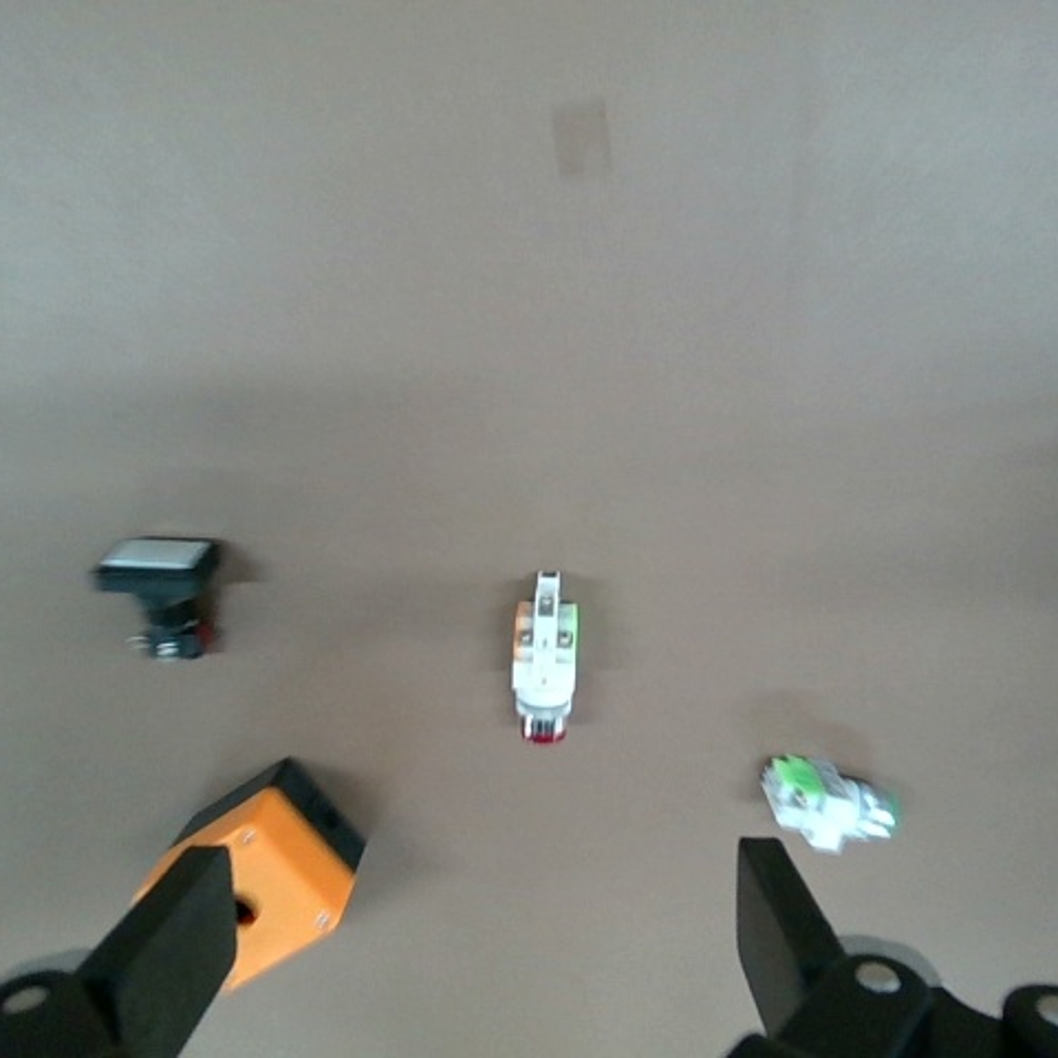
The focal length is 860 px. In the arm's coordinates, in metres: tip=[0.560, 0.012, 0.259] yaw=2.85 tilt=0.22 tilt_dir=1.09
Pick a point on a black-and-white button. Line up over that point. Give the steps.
Black-and-white button: at (159, 578)
Spot straight below the gripper: (544, 499)
Error right in the picture: about -0.183 m
Error up in the picture: about -0.028 m
Picture right, in the arm's axes = (cos(yaw), sin(yaw)) = (cos(2.85), sin(2.85)) = (-0.958, 0.287)
Picture up, in the arm's axes = (-sin(yaw), cos(yaw)) = (-0.287, -0.958)
Move = error right * picture right + error up * picture up = -0.183 * (-0.958, 0.287) + (-0.028) * (-0.287, -0.958) = (0.183, -0.026) m
Target = tip + move = (0.560, 0.012) + (0.183, -0.026) = (0.743, -0.014) m
Distance to move = sqrt(0.183^2 + (-0.026)^2) = 0.185 m
Lined up to begin with (within 0.02 m)? 0.185 >= 0.02, so no
